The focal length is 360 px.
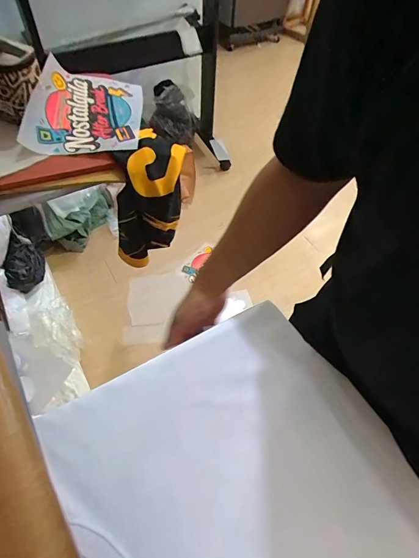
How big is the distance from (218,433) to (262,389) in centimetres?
8.0

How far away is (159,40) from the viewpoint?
5.517 ft

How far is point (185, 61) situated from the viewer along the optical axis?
1.78 metres

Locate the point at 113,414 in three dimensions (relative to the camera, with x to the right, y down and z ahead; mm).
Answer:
(-119, 168, 444)

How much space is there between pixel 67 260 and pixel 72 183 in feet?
3.45

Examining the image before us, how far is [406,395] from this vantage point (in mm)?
473

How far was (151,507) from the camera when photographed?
0.40 meters

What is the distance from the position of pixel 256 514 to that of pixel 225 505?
0.119 feet

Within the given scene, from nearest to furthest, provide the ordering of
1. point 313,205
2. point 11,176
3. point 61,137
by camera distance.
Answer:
1. point 313,205
2. point 11,176
3. point 61,137

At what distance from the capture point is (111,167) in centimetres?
74.0

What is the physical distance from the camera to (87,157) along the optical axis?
73.7 cm

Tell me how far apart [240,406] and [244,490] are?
0.306ft

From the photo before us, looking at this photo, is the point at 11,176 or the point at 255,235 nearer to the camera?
the point at 255,235

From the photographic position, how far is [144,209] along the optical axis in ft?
2.60

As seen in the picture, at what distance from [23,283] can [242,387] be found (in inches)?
46.01

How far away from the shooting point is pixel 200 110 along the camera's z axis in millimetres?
2090

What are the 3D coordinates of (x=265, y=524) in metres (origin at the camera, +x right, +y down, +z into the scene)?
(0.064, 0.278, 0.405)

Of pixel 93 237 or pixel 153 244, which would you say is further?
pixel 93 237

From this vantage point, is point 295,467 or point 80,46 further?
point 80,46

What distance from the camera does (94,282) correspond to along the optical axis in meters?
1.61

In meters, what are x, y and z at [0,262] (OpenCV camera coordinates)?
(-0.756, -0.061, 1.297)

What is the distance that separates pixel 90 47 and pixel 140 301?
3.923 feet

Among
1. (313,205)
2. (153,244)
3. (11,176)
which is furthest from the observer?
(153,244)
